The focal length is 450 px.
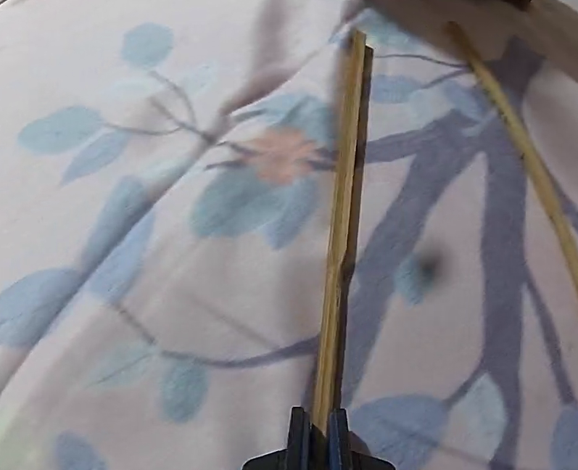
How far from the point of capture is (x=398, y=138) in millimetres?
175

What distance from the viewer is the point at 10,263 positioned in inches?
5.85

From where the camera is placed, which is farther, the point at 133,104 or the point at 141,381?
the point at 133,104

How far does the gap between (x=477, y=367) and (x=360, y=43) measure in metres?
0.157

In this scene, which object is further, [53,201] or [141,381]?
[53,201]

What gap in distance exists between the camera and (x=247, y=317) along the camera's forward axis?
0.139m

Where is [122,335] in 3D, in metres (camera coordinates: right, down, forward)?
(-0.054, 0.031, 0.135)

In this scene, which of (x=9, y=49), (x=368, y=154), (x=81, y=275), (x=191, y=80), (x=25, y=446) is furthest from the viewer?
(x=9, y=49)

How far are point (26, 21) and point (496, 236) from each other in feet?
0.976

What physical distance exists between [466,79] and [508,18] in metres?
0.084

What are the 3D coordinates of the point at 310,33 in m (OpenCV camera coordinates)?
(0.009, -0.103, 0.209)

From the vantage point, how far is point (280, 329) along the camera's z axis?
13.6 centimetres

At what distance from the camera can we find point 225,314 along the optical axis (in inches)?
5.47

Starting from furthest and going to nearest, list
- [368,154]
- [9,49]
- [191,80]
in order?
[9,49]
[191,80]
[368,154]

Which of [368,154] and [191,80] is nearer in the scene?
[368,154]

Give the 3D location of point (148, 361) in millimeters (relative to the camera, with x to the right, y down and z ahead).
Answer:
(-45, 38, 131)

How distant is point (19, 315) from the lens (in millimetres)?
138

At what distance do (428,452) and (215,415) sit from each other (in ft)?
0.216

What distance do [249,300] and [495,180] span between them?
0.109m

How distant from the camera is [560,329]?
136 millimetres

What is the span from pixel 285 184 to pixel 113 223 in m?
0.065

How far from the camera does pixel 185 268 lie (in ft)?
0.481

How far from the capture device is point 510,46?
0.215 metres
